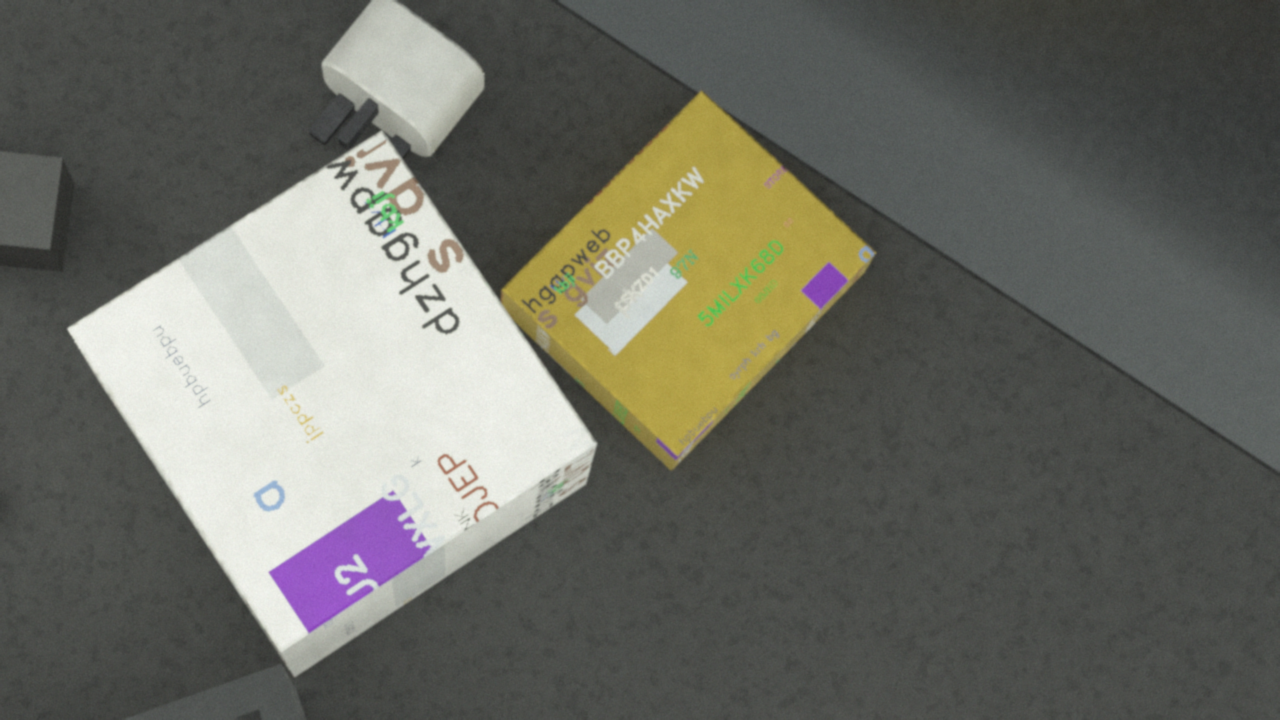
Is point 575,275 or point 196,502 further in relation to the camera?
point 575,275

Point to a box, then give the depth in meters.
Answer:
(686, 279), 0.869 meters

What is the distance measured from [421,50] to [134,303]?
0.126 m

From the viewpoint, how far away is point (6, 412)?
87.4cm

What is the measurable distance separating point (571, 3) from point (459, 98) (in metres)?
0.169

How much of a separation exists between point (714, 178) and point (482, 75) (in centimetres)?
7.8

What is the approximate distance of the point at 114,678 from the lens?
2.820ft

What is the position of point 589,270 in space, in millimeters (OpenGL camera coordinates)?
(-15, 27, -867)

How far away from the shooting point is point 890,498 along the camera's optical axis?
88.6 cm

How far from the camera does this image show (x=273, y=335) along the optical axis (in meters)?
0.811

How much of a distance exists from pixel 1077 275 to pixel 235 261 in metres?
0.304

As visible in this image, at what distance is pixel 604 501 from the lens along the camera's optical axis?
34.65 inches

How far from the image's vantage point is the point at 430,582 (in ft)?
2.824

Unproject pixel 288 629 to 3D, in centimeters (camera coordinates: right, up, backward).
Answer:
(-9.7, -7.5, -79.5)

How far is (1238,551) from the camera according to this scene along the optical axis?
2.918ft

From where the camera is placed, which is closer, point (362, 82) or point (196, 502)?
point (196, 502)

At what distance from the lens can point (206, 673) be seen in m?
0.862
